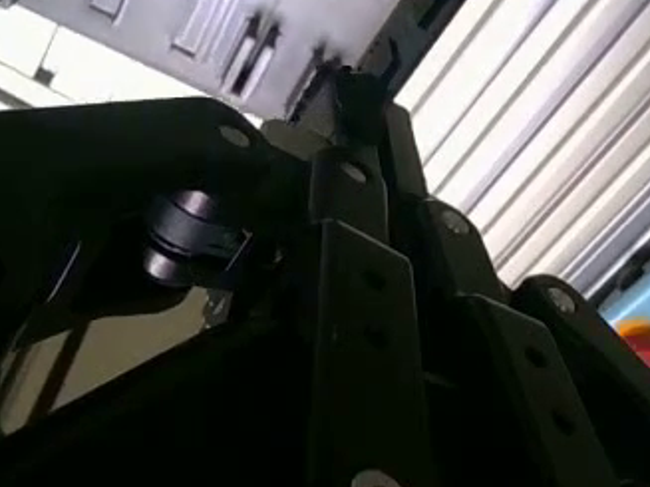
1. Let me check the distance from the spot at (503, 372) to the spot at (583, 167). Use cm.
37.2 cm.
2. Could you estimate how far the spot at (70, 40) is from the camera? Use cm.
39.8 cm.
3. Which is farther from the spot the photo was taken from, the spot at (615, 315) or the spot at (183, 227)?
The spot at (615, 315).
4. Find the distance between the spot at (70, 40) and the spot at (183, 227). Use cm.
32.9 cm.
